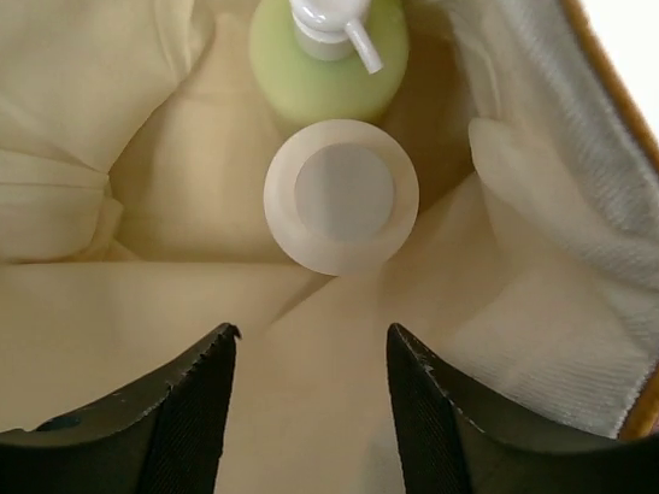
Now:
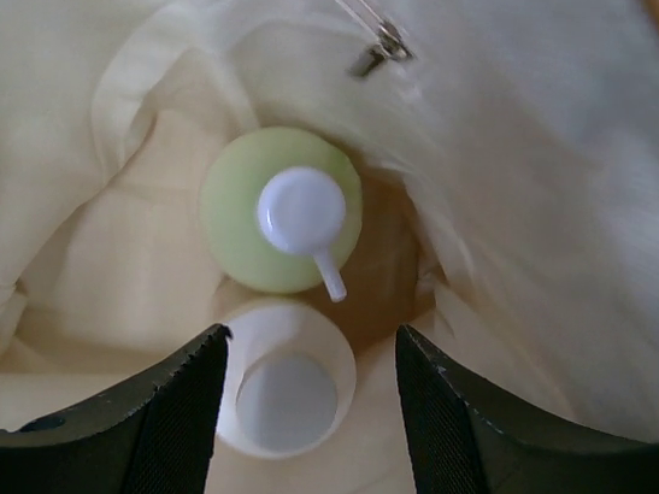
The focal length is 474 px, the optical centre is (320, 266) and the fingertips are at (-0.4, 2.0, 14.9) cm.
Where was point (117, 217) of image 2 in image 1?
[192, 125]
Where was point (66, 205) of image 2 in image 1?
[145, 103]
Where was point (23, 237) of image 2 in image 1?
[110, 130]
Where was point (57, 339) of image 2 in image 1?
[152, 241]
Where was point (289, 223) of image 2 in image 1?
out of view
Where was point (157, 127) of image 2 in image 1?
[217, 35]
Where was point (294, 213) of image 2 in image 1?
out of view
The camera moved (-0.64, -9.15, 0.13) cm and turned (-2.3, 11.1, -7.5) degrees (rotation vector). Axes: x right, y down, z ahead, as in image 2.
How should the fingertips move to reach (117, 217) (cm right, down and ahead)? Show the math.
In image 1: (192, 125)
Lens distortion: small
With the camera's turn undone = (192, 125) rotated by (2.3, -11.1, 7.5) degrees = (108, 70)
Disparity in y = 70 - 217 = -147 px
Pixels from centre = 70 - 266 = -196 px
Depth = (focal length * move down - pixels from centre * move ahead) / disparity = (474 * (-9.15) - (-196) * 0.13) / (-147) = (-4337.1 - (-25.48)) / (-147) = -4311.62 / (-147) = 29.3 cm
Right of the camera = (x - centre x) * depth / focal length = (117 - 320) * 29.3 / 474 = -12.5 cm
Down from the camera = (y - centre y) * depth / focal length = (217 - 266) * 29.3 / 474 = -3.0 cm
From the fingertips = (right, down, depth) - fingertips = (-12.5, -3.0, 29.3) - (-0.4, 2.0, 14.9) = (-12.1, -5.0, 14.4) cm
Is that point where the fingertips would close? no
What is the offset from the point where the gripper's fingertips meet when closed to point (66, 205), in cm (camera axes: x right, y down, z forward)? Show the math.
In image 1: (145, 103)
Lens distortion: small
With the camera's turn undone = (145, 103) rotated by (2.3, -11.1, 7.5) degrees = (55, 34)
Disparity in y = 34 - 205 = -171 px
Pixels from centre = 34 - 266 = -232 px
Depth = (focal length * move down - pixels from centre * move ahead) / disparity = (474 * (-9.15) - (-232) * 0.13) / (-171) = (-4337.1 - (-30.16)) / (-171) = -4306.94 / (-171) = 25.2 cm
Right of the camera = (x - centre x) * depth / focal length = (66 - 320) * 25.2 / 474 = -13.5 cm
Down from the camera = (y - centre y) * depth / focal length = (205 - 266) * 25.2 / 474 = -3.2 cm
From the fingertips = (right, down, depth) - fingertips = (-13.5, -3.2, 25.2) - (-0.4, 2.0, 14.9) = (-13.1, -5.2, 10.3) cm
Is that point where the fingertips would close? no
